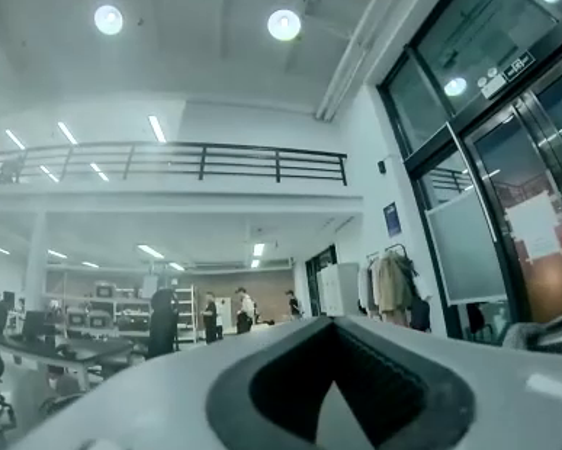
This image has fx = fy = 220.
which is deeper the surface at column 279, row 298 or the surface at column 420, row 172 surface at column 279, row 298
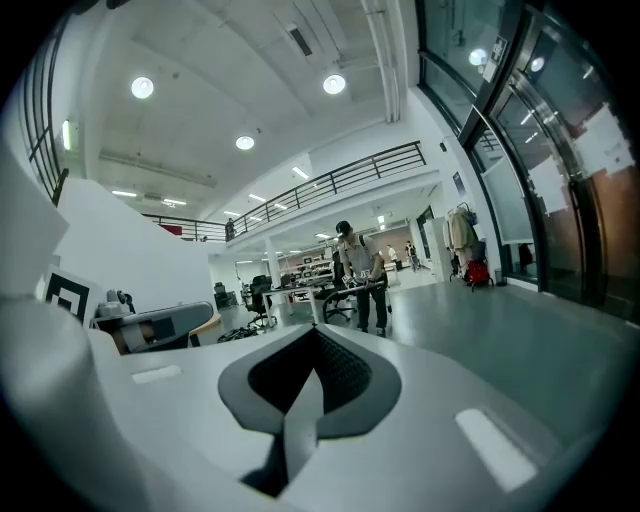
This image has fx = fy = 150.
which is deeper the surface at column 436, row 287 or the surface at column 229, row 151 surface at column 229, row 151
